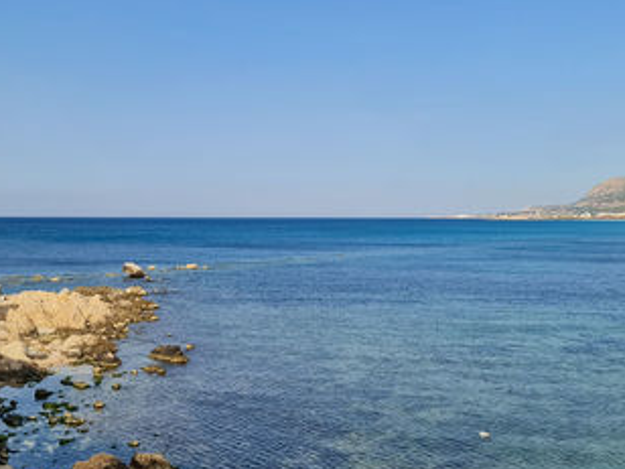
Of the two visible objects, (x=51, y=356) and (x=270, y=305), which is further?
(x=270, y=305)

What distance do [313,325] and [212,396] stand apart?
17.1 m

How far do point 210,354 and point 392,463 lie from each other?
1563cm

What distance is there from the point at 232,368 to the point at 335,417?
8010mm

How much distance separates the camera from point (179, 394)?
83.6ft

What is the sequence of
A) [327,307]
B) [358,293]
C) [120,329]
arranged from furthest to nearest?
[358,293]
[327,307]
[120,329]

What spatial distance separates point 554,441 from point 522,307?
30275 millimetres

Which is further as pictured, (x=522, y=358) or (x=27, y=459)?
(x=522, y=358)

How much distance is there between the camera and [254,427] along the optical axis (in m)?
21.8

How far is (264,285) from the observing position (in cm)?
6553

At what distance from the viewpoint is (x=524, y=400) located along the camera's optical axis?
25.6 metres

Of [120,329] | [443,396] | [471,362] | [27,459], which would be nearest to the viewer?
[27,459]

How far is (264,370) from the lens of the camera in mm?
29746

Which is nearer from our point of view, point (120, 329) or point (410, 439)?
point (410, 439)

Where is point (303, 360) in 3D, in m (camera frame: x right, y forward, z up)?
(-0.44, 31.88, -5.79)

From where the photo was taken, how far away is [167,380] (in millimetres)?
27527

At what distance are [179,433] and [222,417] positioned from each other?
7.03ft

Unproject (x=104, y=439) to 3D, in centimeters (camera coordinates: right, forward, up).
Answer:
(-614, 2014, -605)

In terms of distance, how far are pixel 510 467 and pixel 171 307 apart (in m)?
34.0

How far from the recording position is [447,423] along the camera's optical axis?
74.7ft

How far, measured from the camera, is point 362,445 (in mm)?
20460

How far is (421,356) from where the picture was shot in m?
33.3

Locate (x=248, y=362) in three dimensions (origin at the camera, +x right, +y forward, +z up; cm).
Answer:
(-291, 3130, -580)
